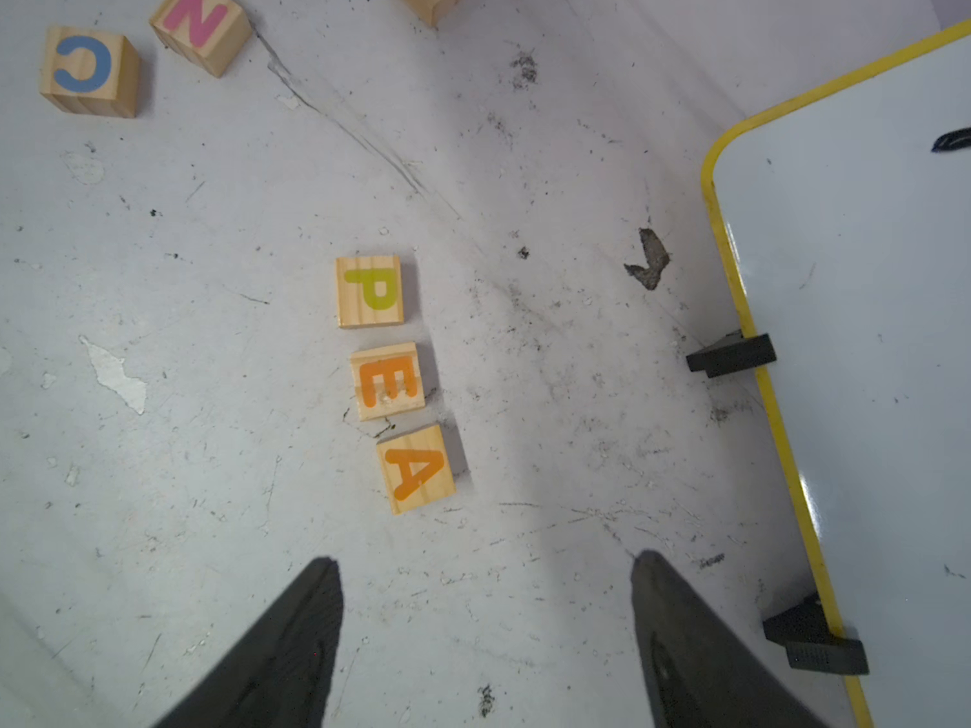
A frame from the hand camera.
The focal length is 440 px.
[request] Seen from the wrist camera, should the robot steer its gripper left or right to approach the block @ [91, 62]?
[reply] left
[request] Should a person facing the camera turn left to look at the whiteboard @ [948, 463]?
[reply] yes
